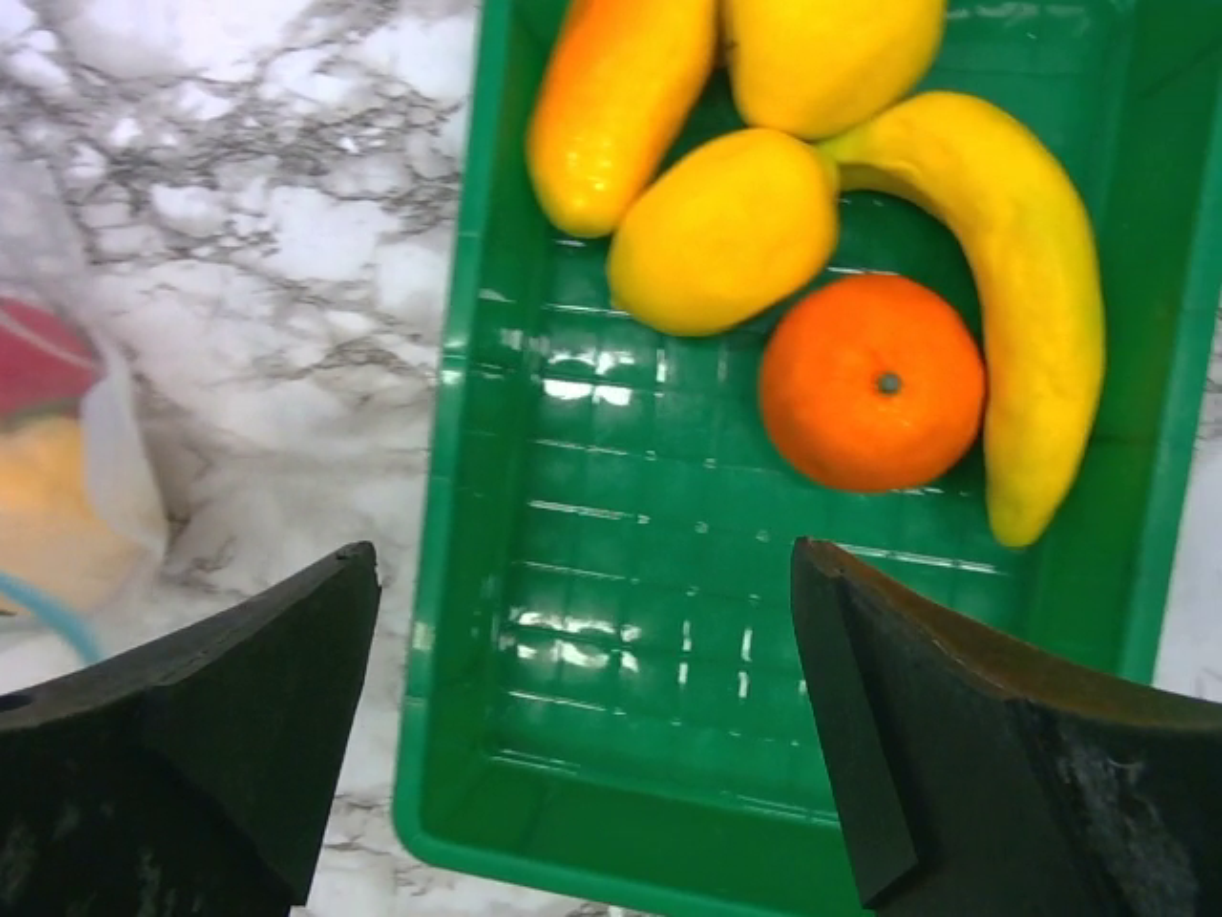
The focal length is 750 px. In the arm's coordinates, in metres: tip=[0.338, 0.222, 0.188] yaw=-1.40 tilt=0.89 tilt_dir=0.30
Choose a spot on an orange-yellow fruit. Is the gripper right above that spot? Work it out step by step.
Orange-yellow fruit: at (631, 65)
Going straight down, the gripper lands at: (667, 512)
Gap right in the image ≈ -0.005 m
Gap up in the image ≈ 0.155 m
Image right, in the arm's axes = (cos(yaw), sin(yaw)) = (cos(-1.40), sin(-1.40)) = (0.170, -0.985)
Image up, in the arm's axes = (-sin(yaw), cos(yaw)) = (0.985, 0.170)
Move = gap right × image right + gap up × image up = -0.005 × (0.170, -0.985) + 0.155 × (0.985, 0.170) = (0.152, 0.031) m
Target = tip + move = (0.338, 0.222) + (0.152, 0.031) = (0.490, 0.253) m
Length of the move = √(0.152² + 0.031²) = 0.155 m
Lined up (within 0.02 m)? 0.155 ≥ 0.02, so no
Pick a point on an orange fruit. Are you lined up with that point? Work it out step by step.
Orange fruit: at (871, 371)
Going straight down, the gripper lands at: (667, 512)
Gap right in the image ≈ 0.071 m
Gap up in the image ≈ 0.048 m
Image right, in the arm's axes = (cos(yaw), sin(yaw)) = (cos(-1.40), sin(-1.40)) = (0.170, -0.985)
Image up, in the arm's axes = (-sin(yaw), cos(yaw)) = (0.985, 0.170)
Move = gap right × image right + gap up × image up = 0.071 × (0.170, -0.985) + 0.048 × (0.985, 0.170) = (0.059, -0.062) m
Target = tip + move = (0.338, 0.222) + (0.059, -0.062) = (0.397, 0.160) m
Length of the move = √(0.059² + (-0.062)²) = 0.086 m
Lined up (within 0.02 m)? 0.086 ≥ 0.02, so no
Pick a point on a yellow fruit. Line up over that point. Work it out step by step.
Yellow fruit: at (944, 151)
Going straight down, the gripper lands at: (667, 512)
Gap right in the image ≈ 0.095 m
Gap up in the image ≈ 0.117 m
Image right, in the arm's axes = (cos(yaw), sin(yaw)) = (cos(-1.40), sin(-1.40)) = (0.170, -0.985)
Image up, in the arm's axes = (-sin(yaw), cos(yaw)) = (0.985, 0.170)
Move = gap right × image right + gap up × image up = 0.095 × (0.170, -0.985) + 0.117 × (0.985, 0.170) = (0.131, -0.074) m
Target = tip + move = (0.338, 0.222) + (0.131, -0.074) = (0.469, 0.148) m
Length of the move = √(0.131² + (-0.074)²) = 0.150 m
Lined up before moving (within 0.02 m)? 0.150 ≥ 0.02, so no
